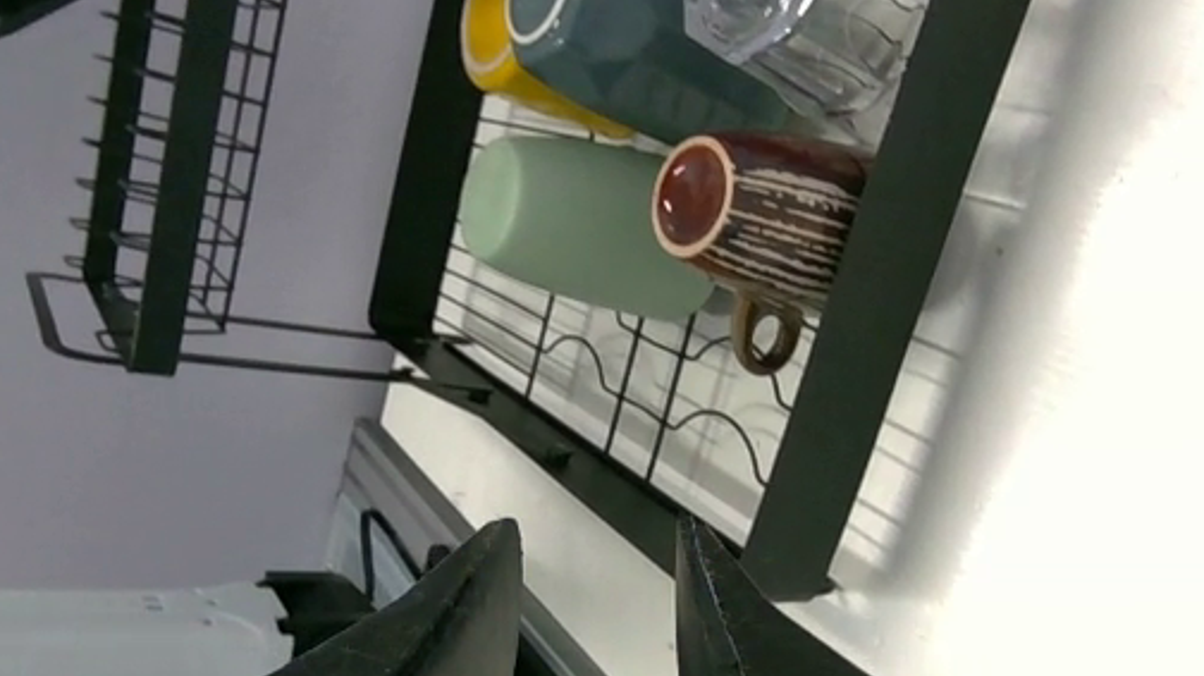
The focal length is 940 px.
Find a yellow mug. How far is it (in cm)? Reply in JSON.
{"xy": [490, 58], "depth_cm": 44.3}
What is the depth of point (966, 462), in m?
0.358
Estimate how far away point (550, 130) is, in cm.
60.7
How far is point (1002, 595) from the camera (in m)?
0.342
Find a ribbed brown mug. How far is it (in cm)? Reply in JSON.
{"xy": [756, 209], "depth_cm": 30.8}
